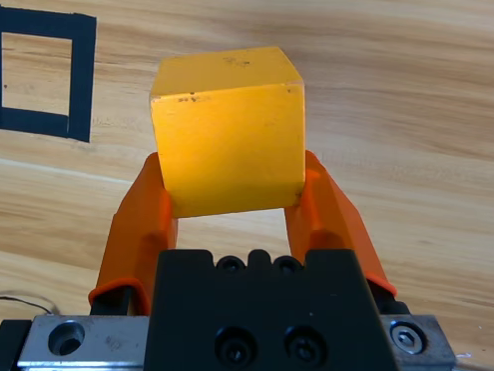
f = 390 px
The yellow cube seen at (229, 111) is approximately 0.044m in width.
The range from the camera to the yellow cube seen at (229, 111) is 0.113m.
